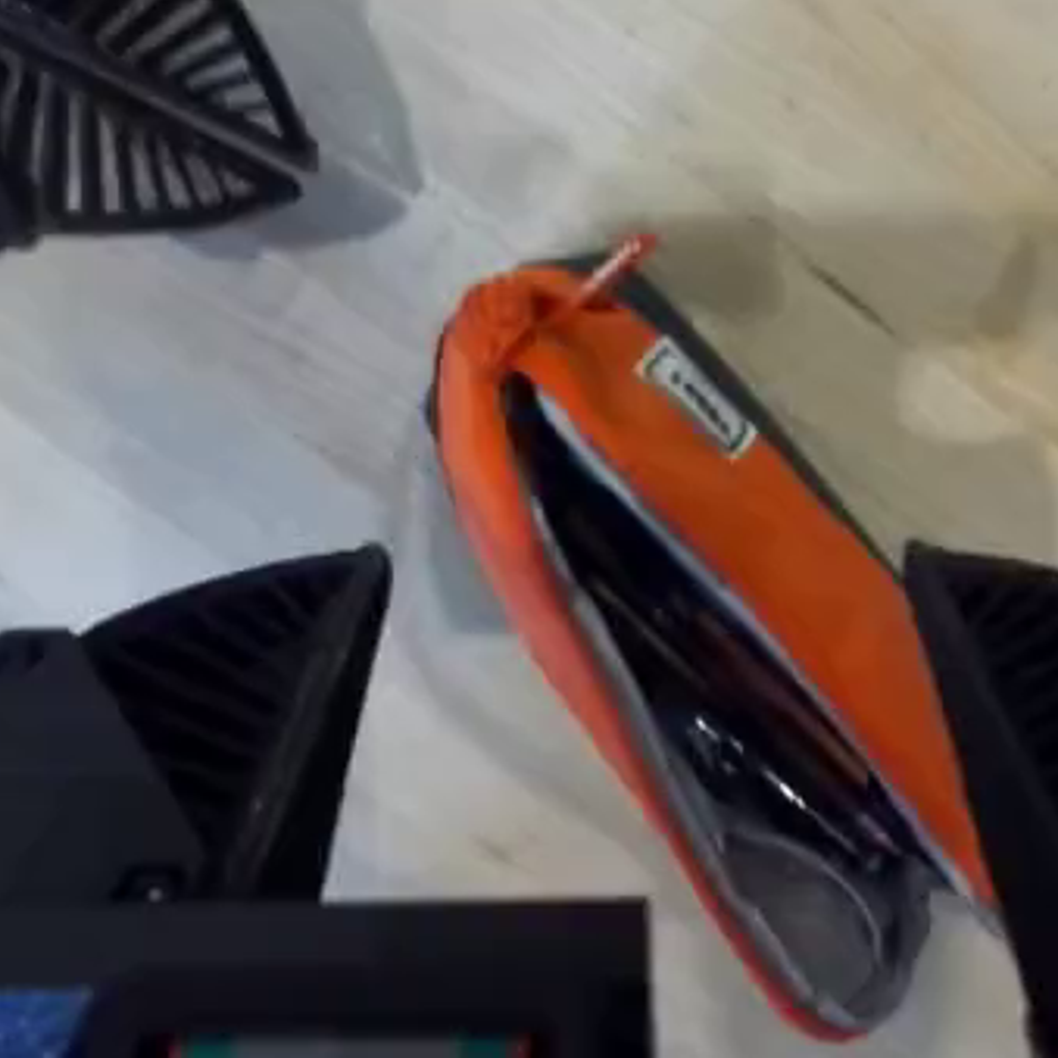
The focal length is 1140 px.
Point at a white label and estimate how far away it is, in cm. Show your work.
Pixel: (669, 369)
Edges: (650, 352), (745, 447)
Size in the image = √((745 - 650)² + (447 - 352)²) = 134 px
True size ≈ 3.4 cm
Depth = focal length × true size / size in the image = 1140 × 3.4 / 134 = 28.9 cm
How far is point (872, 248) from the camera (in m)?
0.340
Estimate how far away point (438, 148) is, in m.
0.338
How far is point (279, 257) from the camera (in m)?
0.343
